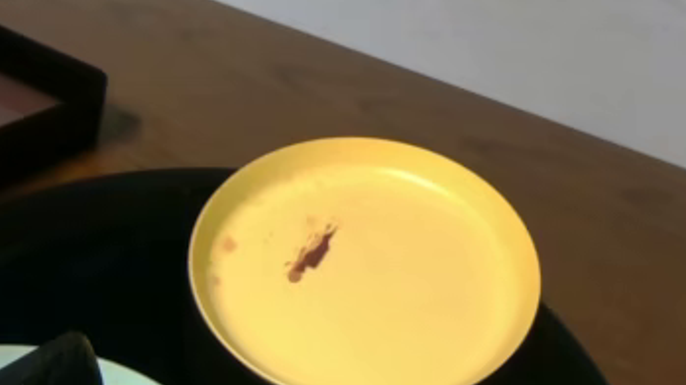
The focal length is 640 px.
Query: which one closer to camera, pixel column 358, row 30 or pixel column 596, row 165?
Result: That's pixel column 596, row 165.
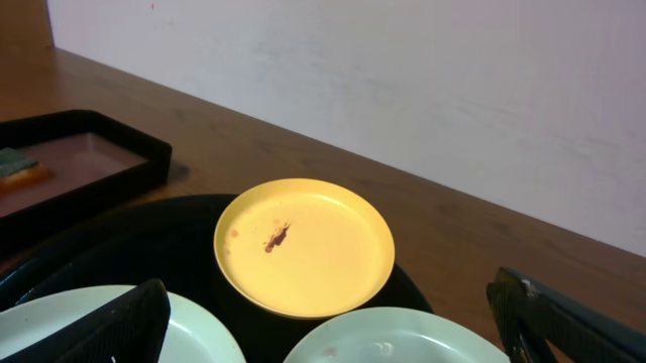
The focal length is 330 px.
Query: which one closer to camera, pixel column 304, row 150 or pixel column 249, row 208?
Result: That's pixel column 249, row 208.
